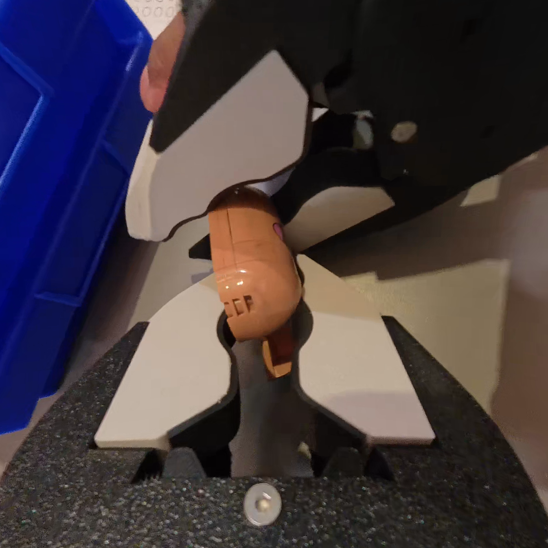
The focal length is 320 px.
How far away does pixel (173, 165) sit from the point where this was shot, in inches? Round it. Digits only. 4
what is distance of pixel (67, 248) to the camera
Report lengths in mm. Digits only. 146
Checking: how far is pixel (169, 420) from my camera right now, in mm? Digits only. 64
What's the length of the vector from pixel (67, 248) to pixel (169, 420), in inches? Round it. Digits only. 5
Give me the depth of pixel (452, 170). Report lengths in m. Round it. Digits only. 0.10
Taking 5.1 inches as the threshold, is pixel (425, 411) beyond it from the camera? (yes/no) no
